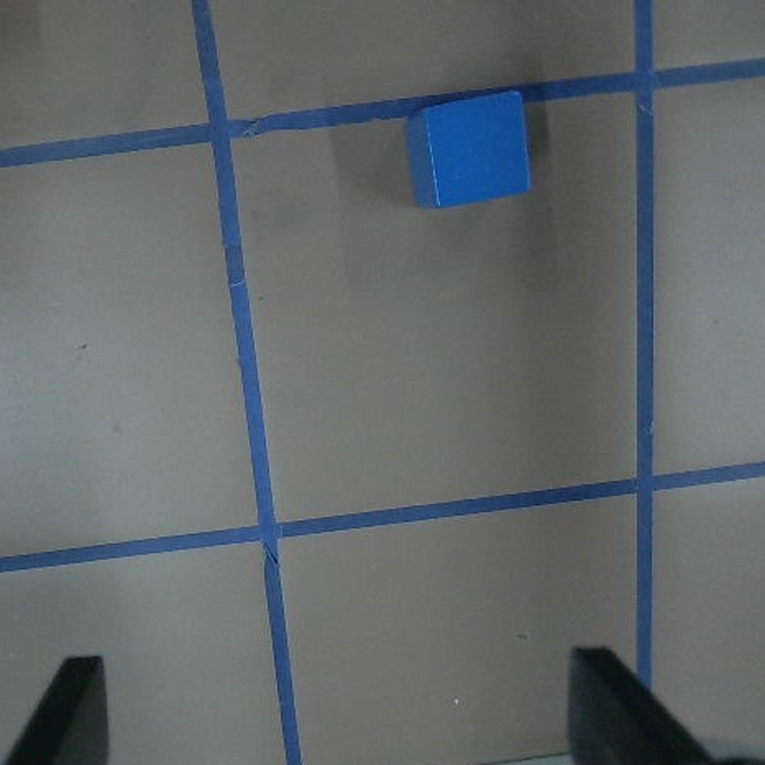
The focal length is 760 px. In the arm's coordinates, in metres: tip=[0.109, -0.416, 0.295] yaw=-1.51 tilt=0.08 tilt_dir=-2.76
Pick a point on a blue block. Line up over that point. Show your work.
Blue block: pixel (467, 146)
Spot straight below the gripper: (284, 404)
Gap right in the picture ≈ 0.091 m
Gap up in the picture ≈ 0.141 m
Picture right, in the arm's axes = (cos(yaw), sin(yaw)) = (cos(-1.51), sin(-1.51)) = (0.061, -0.998)
Picture up, in the arm's axes = (-sin(yaw), cos(yaw)) = (0.998, 0.061)
Move = gap right × picture right + gap up × picture up = 0.091 × (0.061, -0.998) + 0.141 × (0.998, 0.061) = (0.146, -0.082) m
Target = tip + move = (0.109, -0.416) + (0.146, -0.082) = (0.255, -0.498) m
Distance to move = √(0.146² + (-0.082)²) = 0.167 m
Lined up before the move (within 0.02 m)? 0.167 ≥ 0.02, so no
